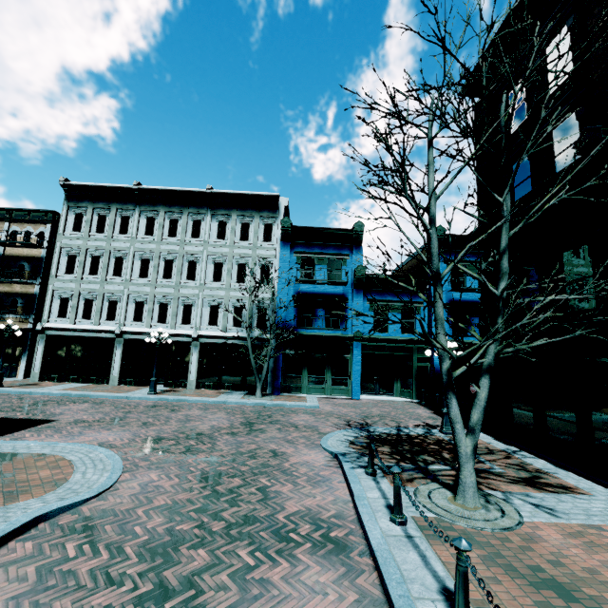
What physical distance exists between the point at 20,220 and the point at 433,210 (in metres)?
28.3

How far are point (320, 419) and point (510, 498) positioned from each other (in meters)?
7.98

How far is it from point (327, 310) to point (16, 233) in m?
21.6

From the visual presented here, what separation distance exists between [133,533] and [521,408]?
11.4 meters

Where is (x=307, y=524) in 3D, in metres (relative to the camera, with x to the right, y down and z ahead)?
(0.06, 3.79, 5.22)

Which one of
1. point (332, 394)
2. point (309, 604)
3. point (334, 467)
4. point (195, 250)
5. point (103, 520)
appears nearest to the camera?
point (309, 604)

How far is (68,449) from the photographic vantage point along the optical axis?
8070mm

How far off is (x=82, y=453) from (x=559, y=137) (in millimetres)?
16336

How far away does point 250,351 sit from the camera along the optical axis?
57.9 feet

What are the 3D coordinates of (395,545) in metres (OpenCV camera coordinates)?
(1.37, 3.61, 4.54)

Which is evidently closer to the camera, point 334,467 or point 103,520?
point 103,520

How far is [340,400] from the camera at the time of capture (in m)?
18.9

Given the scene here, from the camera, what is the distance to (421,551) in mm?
4434

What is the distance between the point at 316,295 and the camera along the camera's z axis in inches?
788

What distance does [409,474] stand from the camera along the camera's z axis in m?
7.36

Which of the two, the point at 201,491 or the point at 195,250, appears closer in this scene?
the point at 201,491

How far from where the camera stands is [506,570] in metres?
4.18

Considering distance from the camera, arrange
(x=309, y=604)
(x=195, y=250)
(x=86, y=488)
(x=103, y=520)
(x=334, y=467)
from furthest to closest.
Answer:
(x=195, y=250), (x=334, y=467), (x=86, y=488), (x=103, y=520), (x=309, y=604)

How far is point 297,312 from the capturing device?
2014 cm

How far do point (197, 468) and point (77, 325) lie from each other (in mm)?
17649

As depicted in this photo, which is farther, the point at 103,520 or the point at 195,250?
the point at 195,250

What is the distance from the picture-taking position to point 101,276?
67.2 ft

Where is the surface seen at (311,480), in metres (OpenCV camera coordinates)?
(0.16, 4.08, 7.04)
